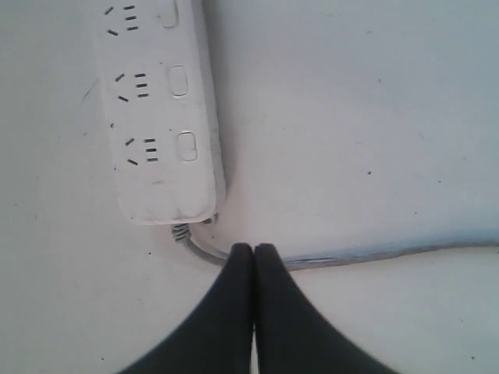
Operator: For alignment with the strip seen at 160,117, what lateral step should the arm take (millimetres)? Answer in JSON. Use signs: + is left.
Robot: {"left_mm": 57}
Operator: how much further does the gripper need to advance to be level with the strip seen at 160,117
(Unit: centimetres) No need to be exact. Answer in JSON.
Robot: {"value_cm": 14}
